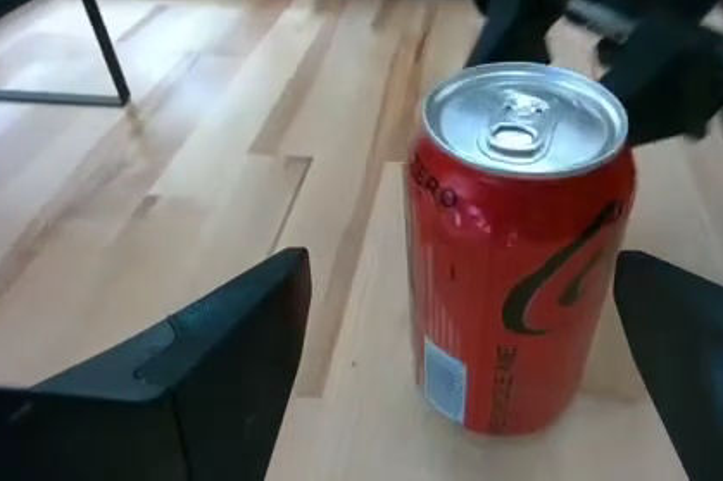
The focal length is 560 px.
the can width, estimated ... 0.06 metres.
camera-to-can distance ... 0.13 metres.
